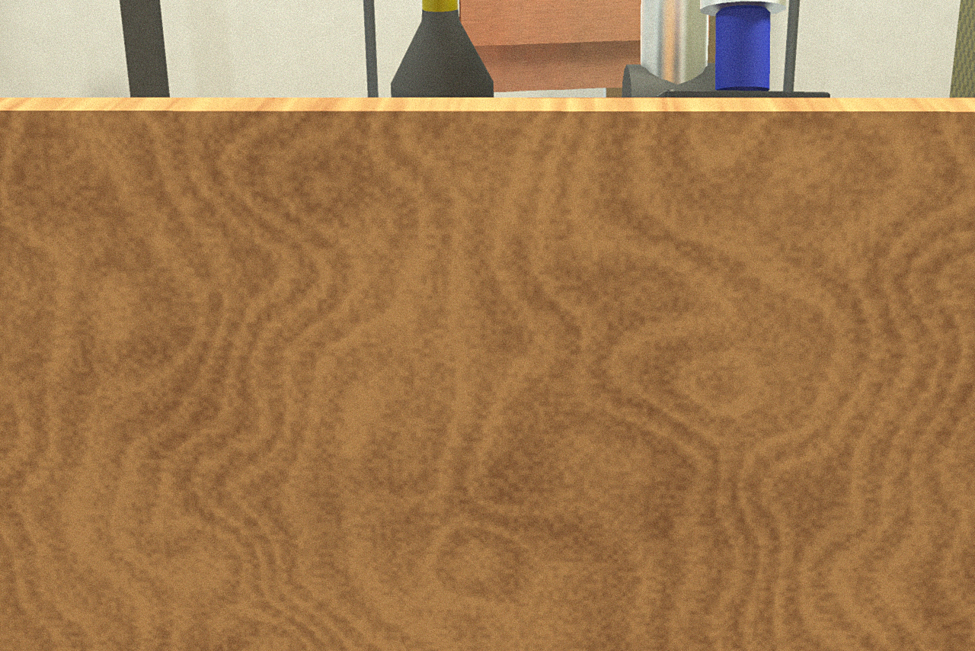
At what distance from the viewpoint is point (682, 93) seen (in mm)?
1019

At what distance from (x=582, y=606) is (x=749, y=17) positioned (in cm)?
58.6

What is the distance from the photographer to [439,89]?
3.786ft

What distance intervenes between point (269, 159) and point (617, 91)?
10.314 feet

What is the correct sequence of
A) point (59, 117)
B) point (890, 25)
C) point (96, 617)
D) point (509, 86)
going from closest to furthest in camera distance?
point (59, 117)
point (96, 617)
point (509, 86)
point (890, 25)

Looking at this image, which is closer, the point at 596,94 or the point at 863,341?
the point at 863,341

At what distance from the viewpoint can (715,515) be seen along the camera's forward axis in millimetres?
550

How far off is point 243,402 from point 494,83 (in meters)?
1.144

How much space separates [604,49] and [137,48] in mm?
1848

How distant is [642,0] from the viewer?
1323 mm

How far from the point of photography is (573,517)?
55.4 centimetres

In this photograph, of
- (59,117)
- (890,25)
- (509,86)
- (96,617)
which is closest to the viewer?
(59,117)

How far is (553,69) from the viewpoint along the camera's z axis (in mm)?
1640

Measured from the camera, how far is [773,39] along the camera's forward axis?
419.5 cm

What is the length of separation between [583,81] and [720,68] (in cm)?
62.6

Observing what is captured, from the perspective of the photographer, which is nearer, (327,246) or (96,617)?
(327,246)

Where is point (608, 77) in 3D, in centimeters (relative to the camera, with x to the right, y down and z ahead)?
(14.3, -29.3, 165.2)

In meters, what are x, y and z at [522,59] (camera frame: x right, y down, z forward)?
(0.040, -0.310, 1.632)

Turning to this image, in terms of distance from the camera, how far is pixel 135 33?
3187mm

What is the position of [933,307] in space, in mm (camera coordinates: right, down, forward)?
(163, -7, 512)

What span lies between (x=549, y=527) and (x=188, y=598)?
0.154 metres

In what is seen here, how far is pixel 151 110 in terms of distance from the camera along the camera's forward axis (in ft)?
1.643

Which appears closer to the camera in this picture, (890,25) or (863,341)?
(863,341)
